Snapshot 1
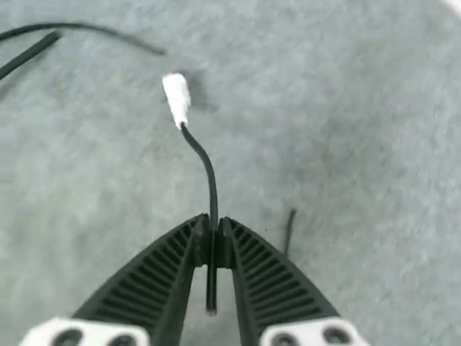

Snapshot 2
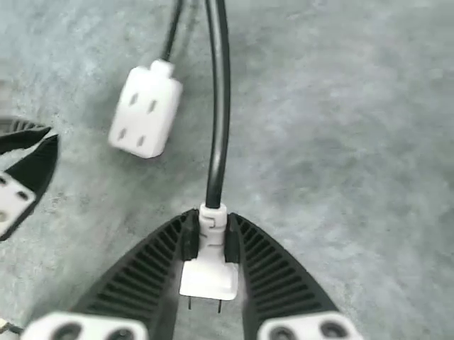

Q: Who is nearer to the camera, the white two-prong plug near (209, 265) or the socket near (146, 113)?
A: white two-prong plug
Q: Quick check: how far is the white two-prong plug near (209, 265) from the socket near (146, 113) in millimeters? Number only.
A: 105
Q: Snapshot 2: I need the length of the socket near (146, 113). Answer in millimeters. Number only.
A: 59
